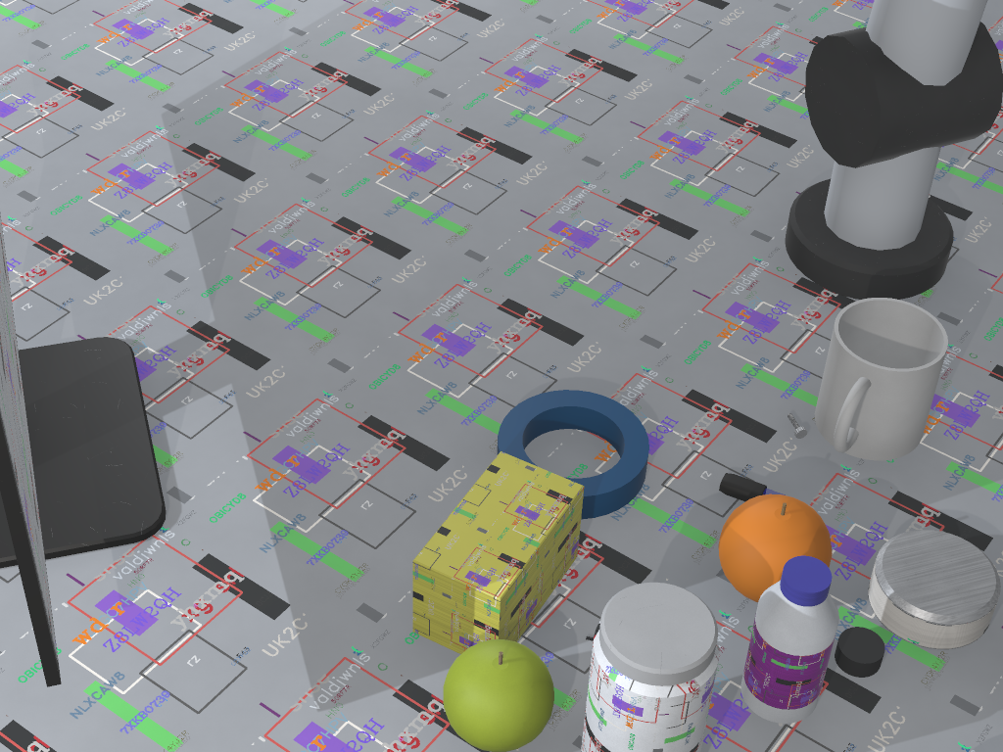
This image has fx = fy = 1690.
the can @ <933, 588> observed depth (inches)	44.9
depth to the bottle @ <790, 642> (inches)	41.1
distance from the cap @ <859, 652> to the bottle @ <790, 642> (inches)	4.0
depth of the cap @ <859, 652> (inches)	44.2
measured depth of the spot at <565, 533> (inches)	45.2
distance between the spot at <951, 90> and the can @ <933, 588> (inches)	16.0
lens-to-spot at <884, 296> distance (inches)	55.6
the spot at <742, 646> depth value (inches)	45.0
